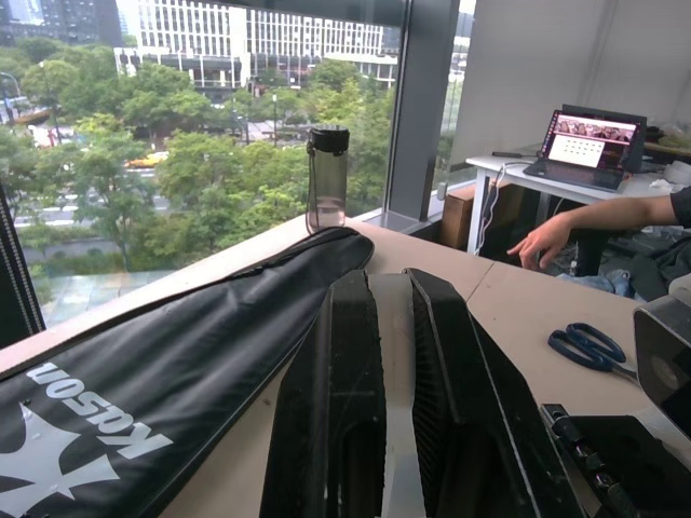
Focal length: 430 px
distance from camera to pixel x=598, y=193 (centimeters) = 119
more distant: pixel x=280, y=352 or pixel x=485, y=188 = pixel x=485, y=188
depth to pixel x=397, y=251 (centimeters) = 70
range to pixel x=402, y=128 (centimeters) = 145
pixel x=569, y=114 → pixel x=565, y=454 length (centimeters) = 153
